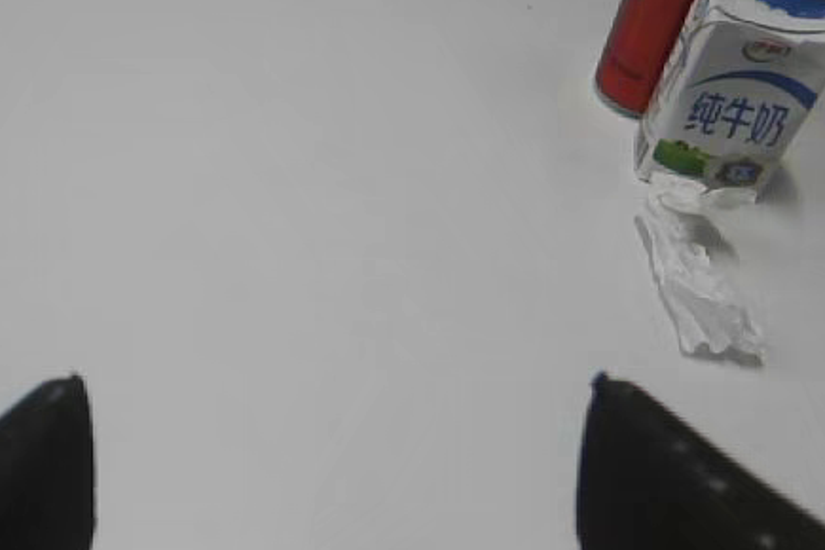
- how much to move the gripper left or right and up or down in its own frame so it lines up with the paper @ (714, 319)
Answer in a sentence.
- It's 17.6 cm to the right and 13.0 cm down in the gripper's frame.
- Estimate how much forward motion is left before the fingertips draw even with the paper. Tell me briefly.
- 27.6 cm from the fingertips.
